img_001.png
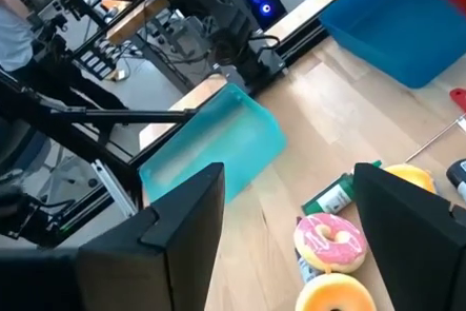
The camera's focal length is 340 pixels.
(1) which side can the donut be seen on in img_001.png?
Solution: right
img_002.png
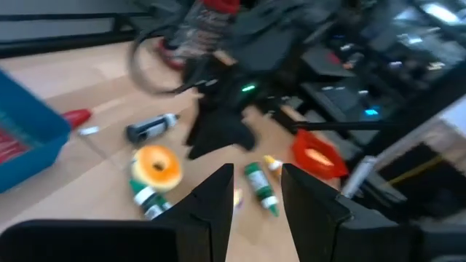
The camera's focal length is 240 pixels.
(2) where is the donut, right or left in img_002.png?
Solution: left
